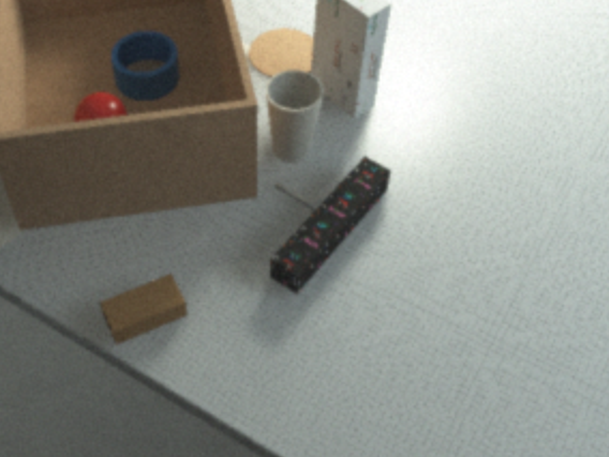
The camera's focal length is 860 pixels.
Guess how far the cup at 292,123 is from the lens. 41.6 inches.
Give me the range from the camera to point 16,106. 42.3 inches.
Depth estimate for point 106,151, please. 37.9 inches.
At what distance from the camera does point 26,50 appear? 48.3 inches.
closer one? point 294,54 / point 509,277 Point 509,277.
